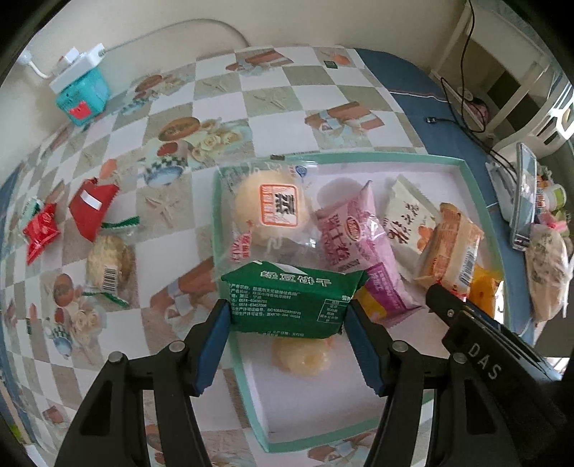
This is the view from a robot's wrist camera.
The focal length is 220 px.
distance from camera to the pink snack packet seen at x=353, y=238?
Approximately 13.9cm
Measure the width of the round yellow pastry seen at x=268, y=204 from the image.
Approximately 4.9cm
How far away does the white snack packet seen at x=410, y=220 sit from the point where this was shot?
Approximately 17.4cm
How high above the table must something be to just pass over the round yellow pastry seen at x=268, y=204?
Approximately 5.4cm
